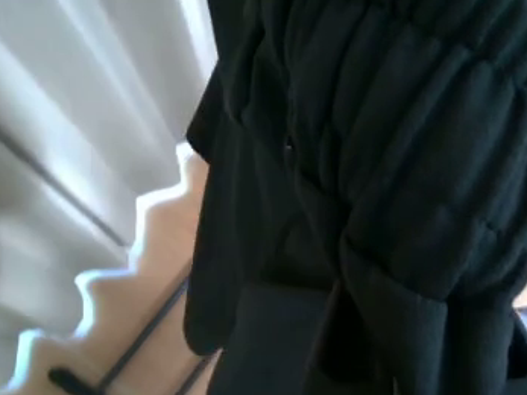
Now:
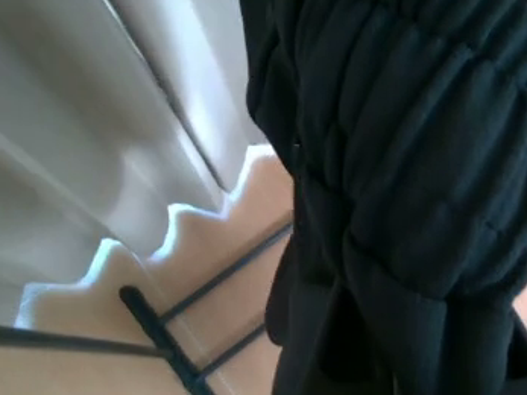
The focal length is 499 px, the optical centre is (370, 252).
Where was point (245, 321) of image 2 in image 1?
[184, 362]
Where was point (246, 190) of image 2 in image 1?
[148, 241]
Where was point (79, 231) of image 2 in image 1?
out of view
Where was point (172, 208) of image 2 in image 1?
[79, 280]
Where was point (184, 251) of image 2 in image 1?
[104, 318]
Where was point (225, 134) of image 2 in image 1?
[106, 190]
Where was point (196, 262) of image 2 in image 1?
[118, 324]
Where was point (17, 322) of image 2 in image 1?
out of view
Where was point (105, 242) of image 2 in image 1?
[24, 335]
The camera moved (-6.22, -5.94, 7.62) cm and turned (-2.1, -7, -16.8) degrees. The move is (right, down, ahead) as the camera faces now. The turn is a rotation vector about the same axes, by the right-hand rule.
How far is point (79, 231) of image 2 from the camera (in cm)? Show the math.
Match in image 1: out of view, so can't triangulate
Estimated depth ~ 106.1 cm
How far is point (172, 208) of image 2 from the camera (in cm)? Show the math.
Match in image 1: (79, 280)
Lens distortion: small
Without the rotation = (79, 280) rotated by (2.1, 7, 16.8) degrees = (161, 189)
Disparity in y = 189 - 208 = -19 px
Pixels from centre = 189 - 252 = -63 px
Depth = (focal length * move down - pixels from centre * move ahead) / disparity = (499 * (-5.94) - (-63) * 7.62) / (-19) = (-2964.06 - (-480.06)) / (-19) = -2484 / (-19) = 130.7 cm
